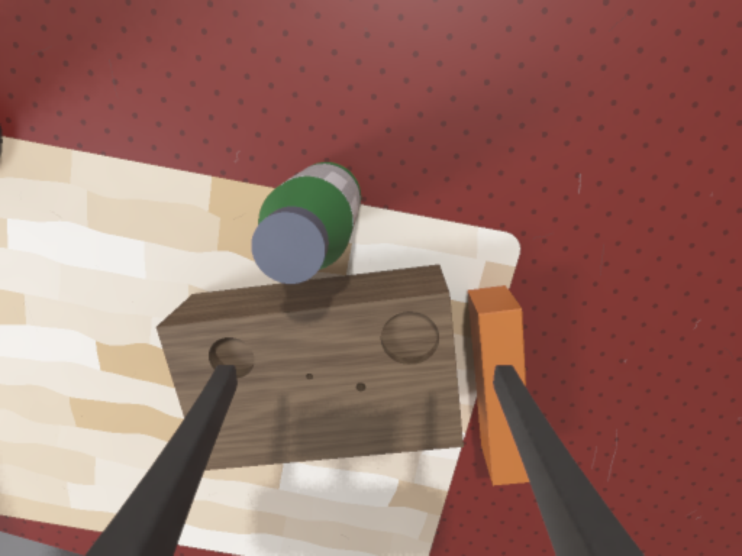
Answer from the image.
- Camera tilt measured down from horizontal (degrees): 71°
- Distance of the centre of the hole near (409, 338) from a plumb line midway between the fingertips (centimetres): 5.4 centimetres
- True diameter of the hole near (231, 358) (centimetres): 2.9 centimetres
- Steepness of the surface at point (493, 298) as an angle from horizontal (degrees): 90°
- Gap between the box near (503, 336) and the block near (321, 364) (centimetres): 1.8 centimetres
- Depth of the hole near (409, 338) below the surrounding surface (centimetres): 0.8 centimetres
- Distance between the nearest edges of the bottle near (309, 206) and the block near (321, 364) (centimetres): 3.4 centimetres
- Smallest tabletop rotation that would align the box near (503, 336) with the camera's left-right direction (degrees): 81°
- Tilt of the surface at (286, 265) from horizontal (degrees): 0°
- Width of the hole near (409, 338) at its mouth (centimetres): 3.6 centimetres
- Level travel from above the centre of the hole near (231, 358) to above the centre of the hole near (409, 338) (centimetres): 11.2 centimetres
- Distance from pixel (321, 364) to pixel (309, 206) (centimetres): 12.2 centimetres
